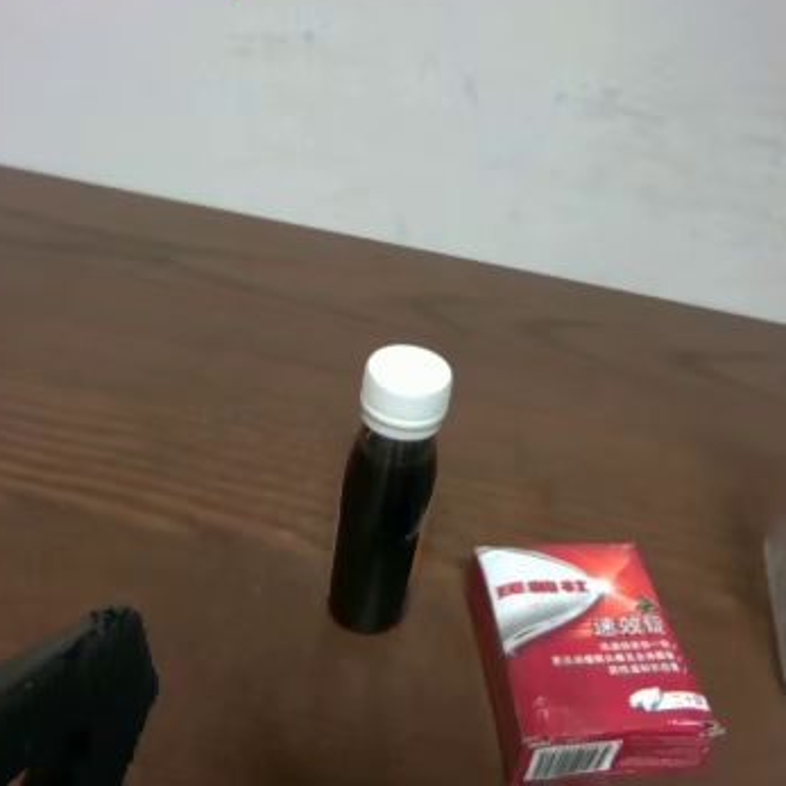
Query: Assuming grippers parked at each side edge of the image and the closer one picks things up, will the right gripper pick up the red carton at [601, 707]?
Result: yes
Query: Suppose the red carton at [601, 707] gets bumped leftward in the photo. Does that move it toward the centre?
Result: yes
